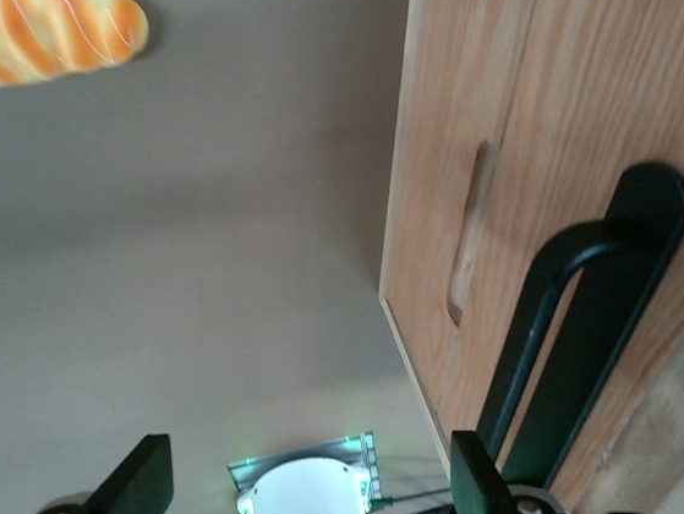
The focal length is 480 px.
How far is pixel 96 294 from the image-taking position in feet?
1.429

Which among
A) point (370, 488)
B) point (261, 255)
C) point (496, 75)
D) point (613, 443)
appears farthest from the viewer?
point (370, 488)

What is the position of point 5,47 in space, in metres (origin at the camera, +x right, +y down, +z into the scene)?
(-0.202, -0.126, 0.287)

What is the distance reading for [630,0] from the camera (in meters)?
0.161

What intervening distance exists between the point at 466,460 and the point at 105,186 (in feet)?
1.178

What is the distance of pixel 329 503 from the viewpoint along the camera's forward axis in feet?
1.976

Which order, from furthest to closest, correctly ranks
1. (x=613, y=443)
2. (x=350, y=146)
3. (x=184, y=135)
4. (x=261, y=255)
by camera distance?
1. (x=261, y=255)
2. (x=350, y=146)
3. (x=184, y=135)
4. (x=613, y=443)

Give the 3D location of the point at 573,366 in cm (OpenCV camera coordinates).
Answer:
(9.5, 4.5, 19.3)

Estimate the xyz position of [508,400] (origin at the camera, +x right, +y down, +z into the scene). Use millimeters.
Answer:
(67, 58, 190)

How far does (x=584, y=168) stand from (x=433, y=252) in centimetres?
16.3

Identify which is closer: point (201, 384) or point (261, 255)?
point (261, 255)

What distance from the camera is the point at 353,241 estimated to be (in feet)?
1.501

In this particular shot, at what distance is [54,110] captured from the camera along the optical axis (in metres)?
0.347

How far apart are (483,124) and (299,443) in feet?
1.612

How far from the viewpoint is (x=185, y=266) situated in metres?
0.436

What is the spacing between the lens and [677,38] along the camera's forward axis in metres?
0.145

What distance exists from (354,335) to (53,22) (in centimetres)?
37.9

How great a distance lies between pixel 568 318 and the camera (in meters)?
0.193

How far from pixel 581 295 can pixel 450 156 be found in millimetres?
149

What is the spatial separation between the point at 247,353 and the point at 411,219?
240mm

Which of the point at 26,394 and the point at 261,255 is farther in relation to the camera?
the point at 26,394

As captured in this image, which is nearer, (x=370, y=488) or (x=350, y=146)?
(x=350, y=146)

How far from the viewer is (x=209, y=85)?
356mm
